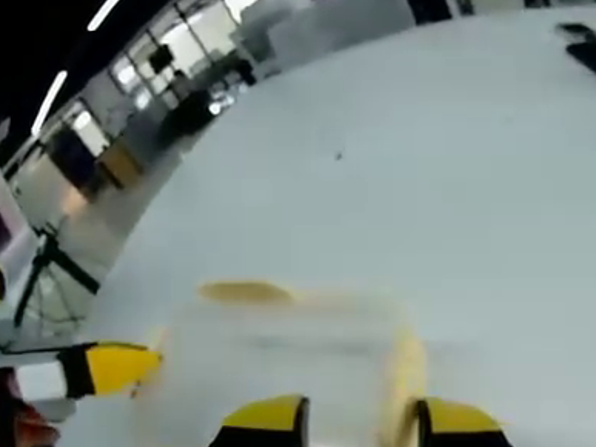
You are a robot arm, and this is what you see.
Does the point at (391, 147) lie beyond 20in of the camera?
no

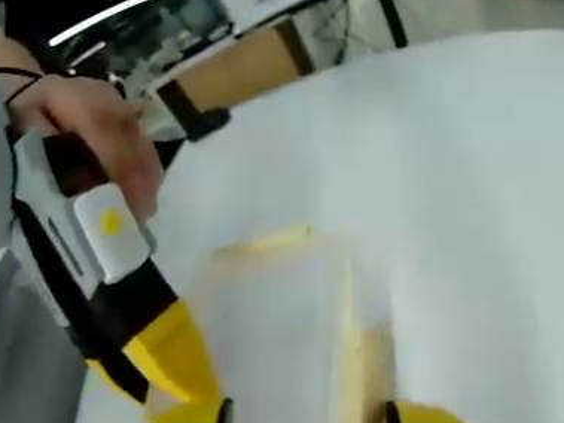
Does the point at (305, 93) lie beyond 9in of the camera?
yes

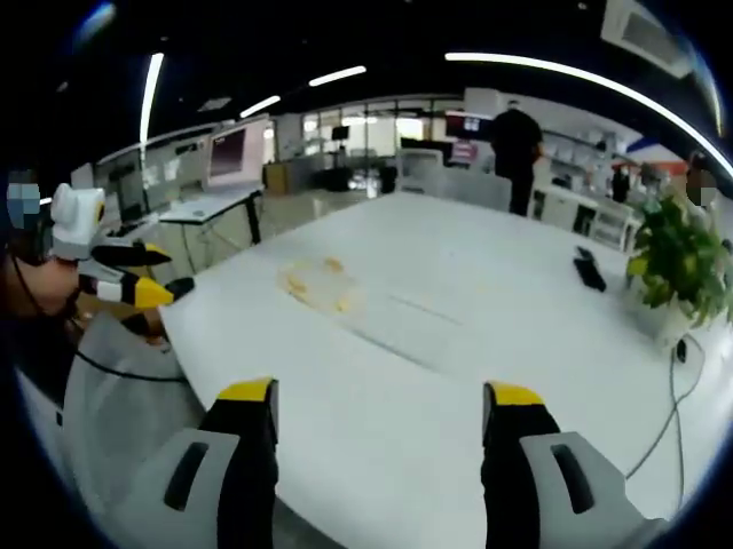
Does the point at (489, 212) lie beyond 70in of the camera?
no

